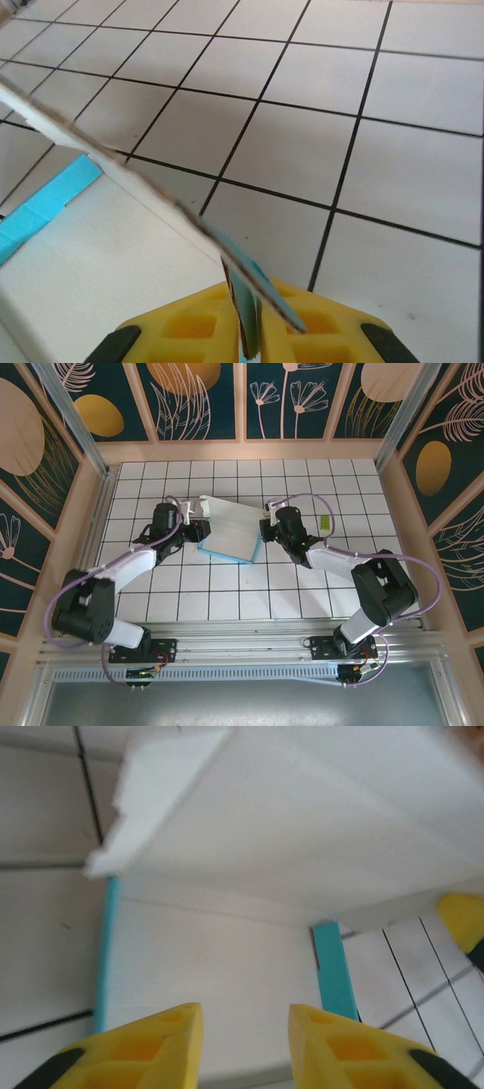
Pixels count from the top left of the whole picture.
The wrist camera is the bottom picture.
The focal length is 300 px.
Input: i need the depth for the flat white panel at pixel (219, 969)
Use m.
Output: It's roughly 0.236m from the lens.
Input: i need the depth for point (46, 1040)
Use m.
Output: It's roughly 0.166m from the lens.
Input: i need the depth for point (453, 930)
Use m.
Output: It's roughly 0.199m from the lens.
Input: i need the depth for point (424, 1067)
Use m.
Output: It's roughly 0.057m from the lens.
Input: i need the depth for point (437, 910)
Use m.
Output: It's roughly 0.212m from the lens.
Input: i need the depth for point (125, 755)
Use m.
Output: It's roughly 0.264m from the lens.
